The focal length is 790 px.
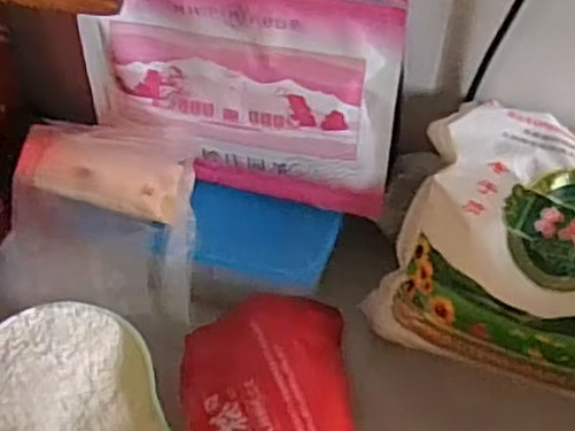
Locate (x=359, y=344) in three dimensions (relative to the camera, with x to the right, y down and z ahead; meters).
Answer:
(0.059, 0.105, 0.640)

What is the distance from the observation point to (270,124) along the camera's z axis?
594mm

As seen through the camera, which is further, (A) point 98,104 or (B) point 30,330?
(A) point 98,104

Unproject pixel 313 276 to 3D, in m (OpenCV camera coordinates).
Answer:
(0.020, 0.047, 0.603)

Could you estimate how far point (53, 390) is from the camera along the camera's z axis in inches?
21.09

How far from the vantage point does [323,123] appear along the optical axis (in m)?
0.583

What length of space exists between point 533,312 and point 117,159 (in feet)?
1.039

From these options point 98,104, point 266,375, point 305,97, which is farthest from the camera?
point 98,104

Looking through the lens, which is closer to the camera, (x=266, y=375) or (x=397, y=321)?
(x=266, y=375)

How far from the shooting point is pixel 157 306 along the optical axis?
1.913ft

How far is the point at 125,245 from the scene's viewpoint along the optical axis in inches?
22.80

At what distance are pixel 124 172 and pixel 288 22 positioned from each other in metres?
0.162

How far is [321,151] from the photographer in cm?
59.8

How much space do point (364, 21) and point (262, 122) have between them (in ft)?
0.363

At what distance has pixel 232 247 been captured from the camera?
60.1 centimetres

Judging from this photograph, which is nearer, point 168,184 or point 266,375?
point 266,375

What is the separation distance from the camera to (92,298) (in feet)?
1.901

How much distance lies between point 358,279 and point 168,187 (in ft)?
0.573

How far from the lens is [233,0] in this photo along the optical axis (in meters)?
0.553

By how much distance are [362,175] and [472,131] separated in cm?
8.9

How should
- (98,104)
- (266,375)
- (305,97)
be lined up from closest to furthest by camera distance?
(266,375), (305,97), (98,104)

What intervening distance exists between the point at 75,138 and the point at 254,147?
13.6cm

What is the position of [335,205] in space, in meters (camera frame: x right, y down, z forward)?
(0.038, -0.008, 0.618)
